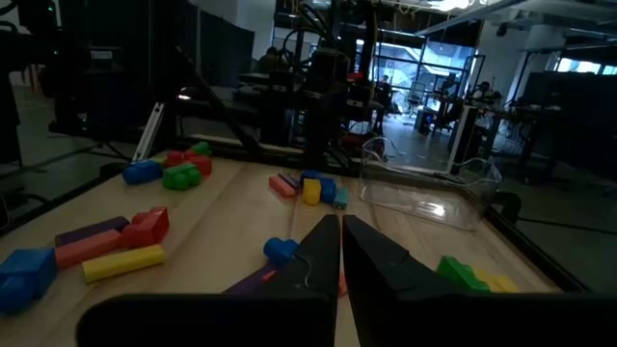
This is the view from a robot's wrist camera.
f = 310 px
A person stands in front of the camera, facing it. Which of their hands, left or right, is nearer to the yellow block at (110, 265)? Right.
Which way, right or left, should you tell someone standing behind the camera and facing the same way to turn so the red block at (145, 234) is straight ahead? Left.
